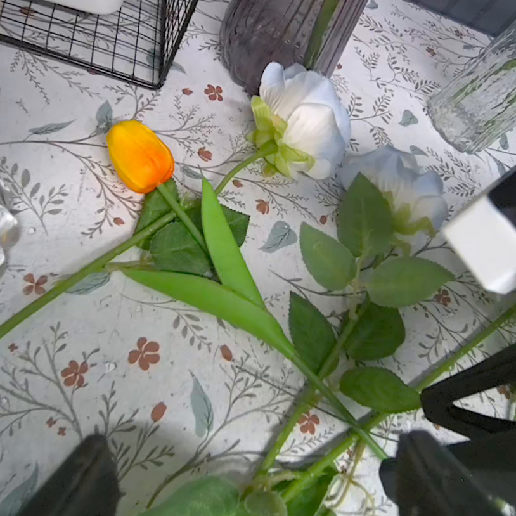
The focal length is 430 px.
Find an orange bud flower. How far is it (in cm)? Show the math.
Pixel: (140, 155)
Endpoints: (117, 123), (158, 185)
Apparent span = √((158 − 117)² + (185 − 123)²) = 74 px
Physical span ≈ 4.2 cm
Depth = focal length × physical span / apparent span = 430 × 4.2 / 74 = 24.4 cm
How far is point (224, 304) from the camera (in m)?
0.25
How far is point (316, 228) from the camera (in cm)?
32.8
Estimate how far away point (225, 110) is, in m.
0.34
